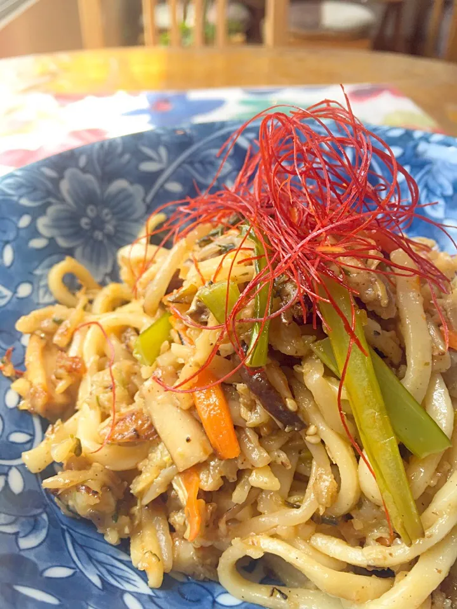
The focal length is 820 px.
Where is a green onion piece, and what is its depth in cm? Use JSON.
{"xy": [370, 414], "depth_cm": 18.3}
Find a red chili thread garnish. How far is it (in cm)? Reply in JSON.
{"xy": [112, 379], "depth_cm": 21.7}
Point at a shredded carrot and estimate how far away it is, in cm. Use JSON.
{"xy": [216, 416], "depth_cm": 19.3}
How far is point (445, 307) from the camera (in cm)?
20.5
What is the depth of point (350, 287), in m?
0.193
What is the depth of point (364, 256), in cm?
20.2
